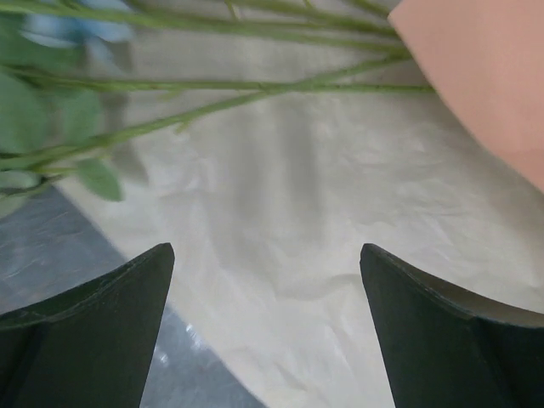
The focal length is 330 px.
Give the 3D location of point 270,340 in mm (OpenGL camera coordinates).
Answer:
(0, -102, -249)

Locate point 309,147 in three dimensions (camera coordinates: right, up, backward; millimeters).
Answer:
(27, 39, -228)

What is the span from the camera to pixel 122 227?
0.777ft

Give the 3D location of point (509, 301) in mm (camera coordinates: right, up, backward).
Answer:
(179, -72, -246)

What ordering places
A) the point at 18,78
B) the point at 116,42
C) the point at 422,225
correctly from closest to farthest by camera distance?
the point at 18,78 < the point at 116,42 < the point at 422,225

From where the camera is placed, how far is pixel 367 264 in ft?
0.46

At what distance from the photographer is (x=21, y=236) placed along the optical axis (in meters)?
0.24

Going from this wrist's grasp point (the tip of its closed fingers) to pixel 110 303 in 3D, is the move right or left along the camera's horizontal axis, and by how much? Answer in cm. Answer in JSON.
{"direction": "left", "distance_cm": 4.2}

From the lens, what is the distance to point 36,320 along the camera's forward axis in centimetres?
6.9

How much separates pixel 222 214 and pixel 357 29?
6.08 inches

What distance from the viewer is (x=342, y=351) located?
0.820 feet

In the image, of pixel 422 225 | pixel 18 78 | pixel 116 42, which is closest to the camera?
pixel 18 78

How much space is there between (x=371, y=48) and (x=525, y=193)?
0.15 meters

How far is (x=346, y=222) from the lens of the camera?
238 mm

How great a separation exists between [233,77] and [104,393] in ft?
0.63

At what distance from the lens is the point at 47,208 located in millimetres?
236

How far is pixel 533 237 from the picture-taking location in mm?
240

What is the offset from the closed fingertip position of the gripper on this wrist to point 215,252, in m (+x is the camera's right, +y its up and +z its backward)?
(-0.038, -0.013, -0.091)

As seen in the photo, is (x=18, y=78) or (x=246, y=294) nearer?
(x=18, y=78)

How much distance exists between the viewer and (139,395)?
11.2 centimetres

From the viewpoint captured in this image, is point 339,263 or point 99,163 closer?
point 99,163

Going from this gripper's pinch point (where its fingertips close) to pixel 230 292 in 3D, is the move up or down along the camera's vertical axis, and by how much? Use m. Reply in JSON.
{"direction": "down", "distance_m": 0.044}

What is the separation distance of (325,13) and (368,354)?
0.803 feet

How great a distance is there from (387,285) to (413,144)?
144mm

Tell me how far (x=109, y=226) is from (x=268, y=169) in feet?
0.40

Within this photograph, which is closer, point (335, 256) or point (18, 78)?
point (18, 78)

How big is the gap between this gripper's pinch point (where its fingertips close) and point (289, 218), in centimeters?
9.0
